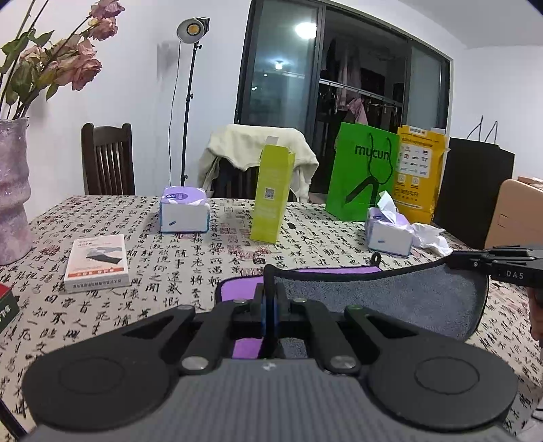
What's the range from the camera to pixel (385, 60)?
(1) 2.8 meters (2) 5.2 meters (3) 1.5 meters (4) 0.8 meters
Answer: 1
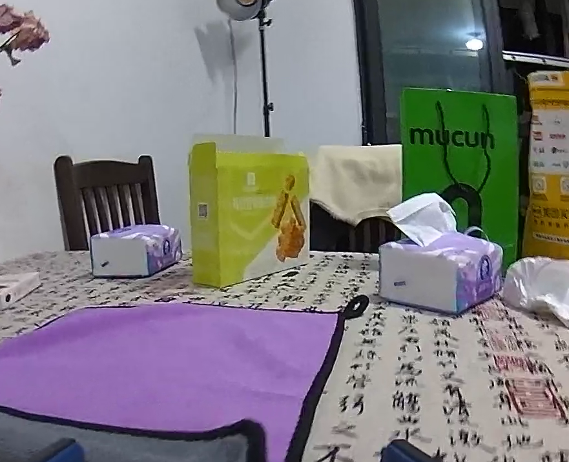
What's the range from the camera to pixel (139, 37)?
(1) 0.8 meters (2) 1.5 meters
Answer: 2
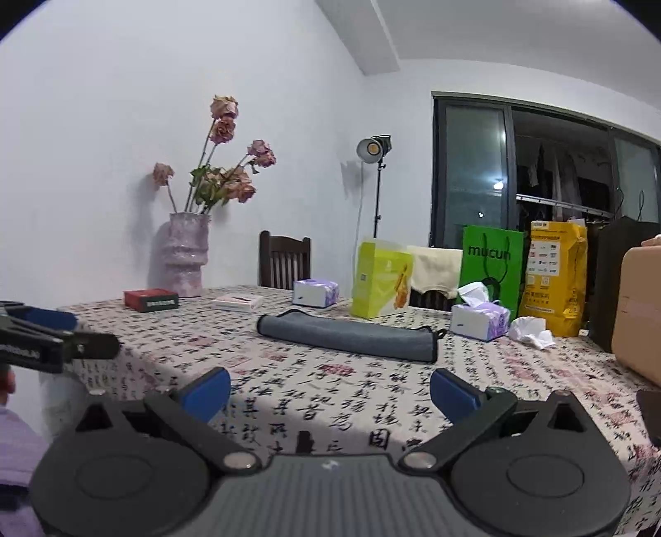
What's the range from the camera to pixel (454, 132)?
(1) 2.1 meters (2) 1.1 meters
Answer: 1
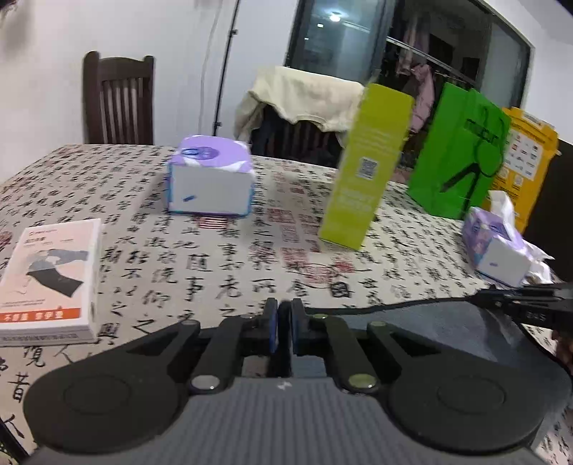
What's the range from the camera to pixel (459, 310)? A rough figure will do.
Answer: 0.2 meters.
